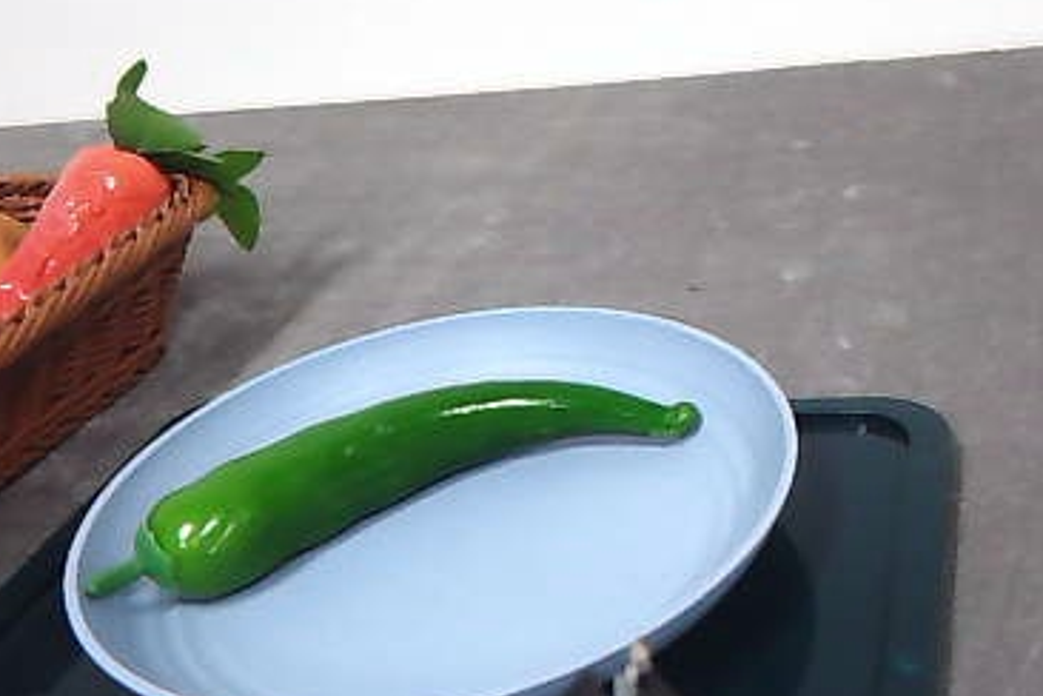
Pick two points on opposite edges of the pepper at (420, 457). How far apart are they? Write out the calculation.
Real size ≈ 14.7 cm
Edges: (126, 559), (614, 391)
Size in the image = √((614 - 126)² + (559 - 391)²) = 516 px
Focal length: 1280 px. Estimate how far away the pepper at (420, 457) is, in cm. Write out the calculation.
Depth = focal length × real size / size in the image = 1280 × 14.7 / 516 = 36.5 cm
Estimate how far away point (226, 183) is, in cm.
50.6
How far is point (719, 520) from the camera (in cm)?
35.4
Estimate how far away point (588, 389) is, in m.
0.395
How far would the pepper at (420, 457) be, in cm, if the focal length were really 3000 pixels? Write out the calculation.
Depth = focal length × real size / size in the image = 3000 × 14.7 / 516 = 85.5 cm
